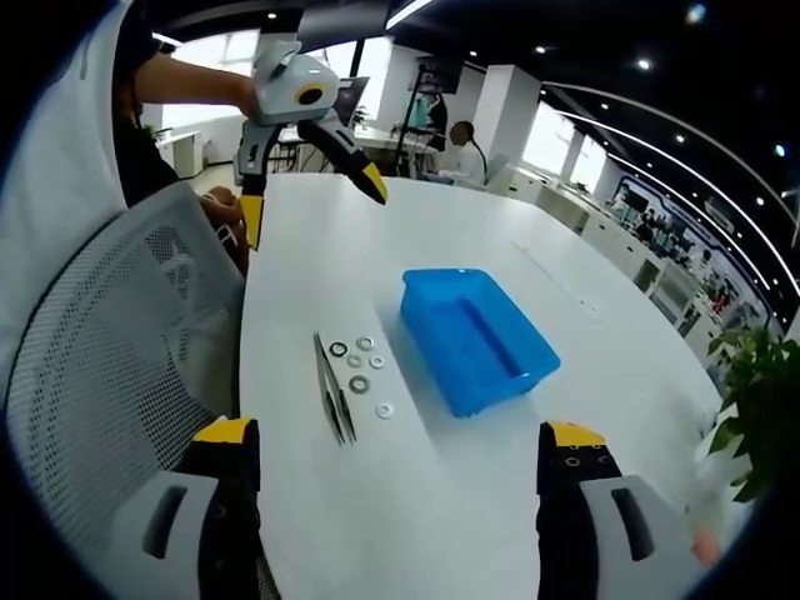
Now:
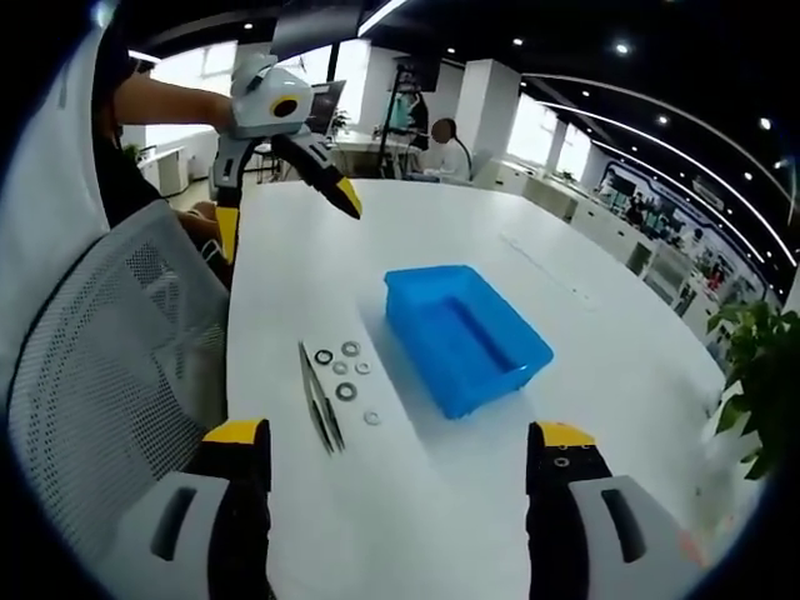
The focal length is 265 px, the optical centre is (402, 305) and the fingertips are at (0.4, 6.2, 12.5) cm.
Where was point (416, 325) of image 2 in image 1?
[430, 324]
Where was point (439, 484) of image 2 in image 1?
[445, 479]
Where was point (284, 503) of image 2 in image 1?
[292, 492]
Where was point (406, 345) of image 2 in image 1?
[420, 343]
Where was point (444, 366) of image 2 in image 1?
[457, 366]
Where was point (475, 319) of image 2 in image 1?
[486, 322]
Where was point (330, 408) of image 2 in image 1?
[344, 400]
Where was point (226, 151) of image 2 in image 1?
[251, 137]
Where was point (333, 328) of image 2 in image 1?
[348, 321]
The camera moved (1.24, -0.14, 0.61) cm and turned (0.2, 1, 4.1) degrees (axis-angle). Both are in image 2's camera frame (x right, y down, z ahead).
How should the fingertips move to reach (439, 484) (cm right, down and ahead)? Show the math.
In image 1: (445, 479)
Lens distortion: too large to triangulate
Depth by eye ~ 17.2 cm
Right of the camera ~ 2.9 cm
Down from the camera ~ 14.0 cm
From the fingertips = (right, down, depth) - fingertips = (2.9, 14.0, 17.2) - (0.4, 6.2, 12.5) = (2.5, 7.8, 4.7) cm
Would closing now pinch that exact spot? no
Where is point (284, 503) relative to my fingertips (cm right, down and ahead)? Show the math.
In image 1: (292, 492)
Lens distortion: too large to triangulate
Depth by eye ~ 13.7 cm
Right of the camera ~ -8.5 cm
Down from the camera ~ 14.2 cm
From the fingertips = (right, down, depth) - fingertips = (-8.5, 14.2, 13.7) - (0.4, 6.2, 12.5) = (-8.9, 8.0, 1.2) cm
Would closing now pinch that exact spot? no
